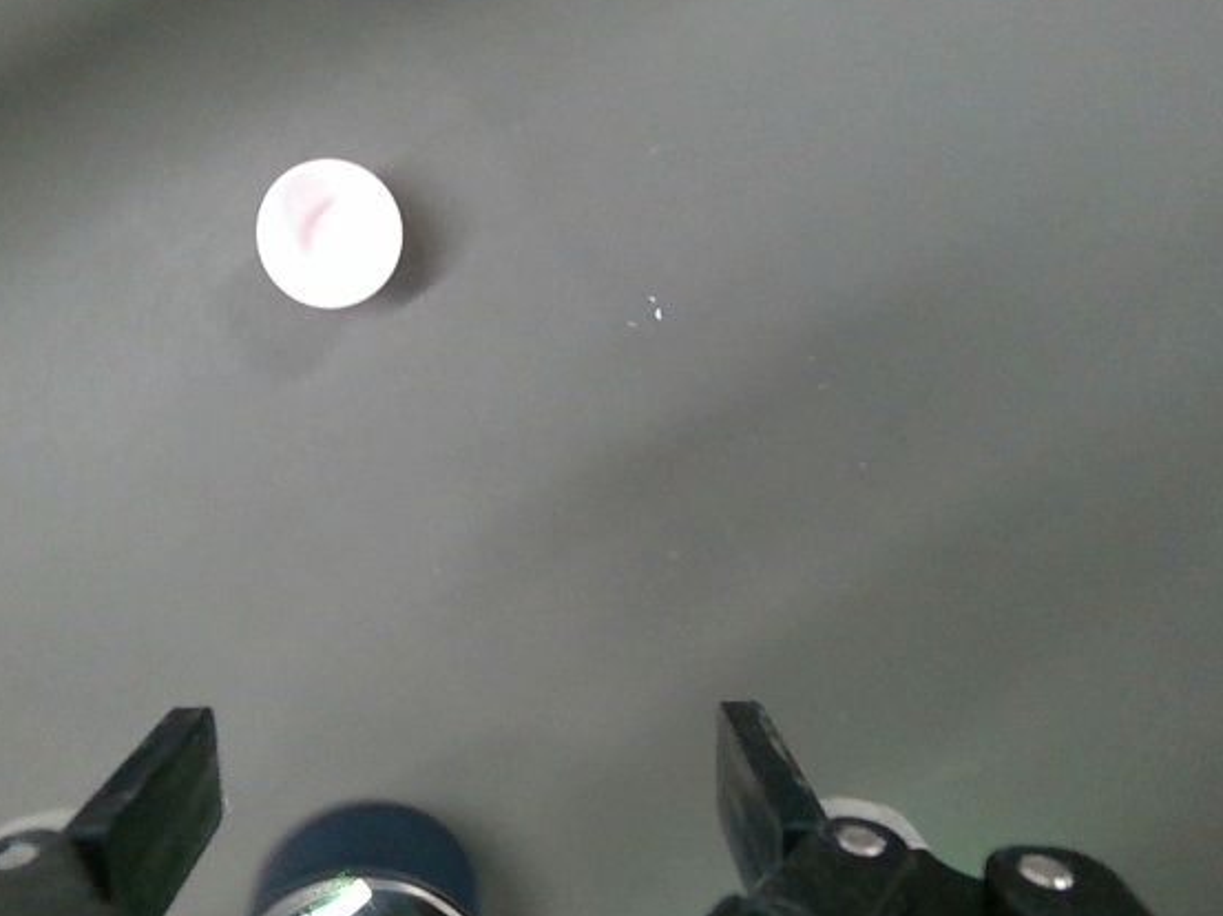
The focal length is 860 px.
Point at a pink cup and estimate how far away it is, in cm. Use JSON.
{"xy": [330, 237], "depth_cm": 53.5}
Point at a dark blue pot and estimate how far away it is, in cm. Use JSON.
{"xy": [361, 868], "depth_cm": 54.2}
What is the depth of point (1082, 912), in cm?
9.1
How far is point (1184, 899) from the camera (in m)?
0.691
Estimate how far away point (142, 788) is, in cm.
12.1
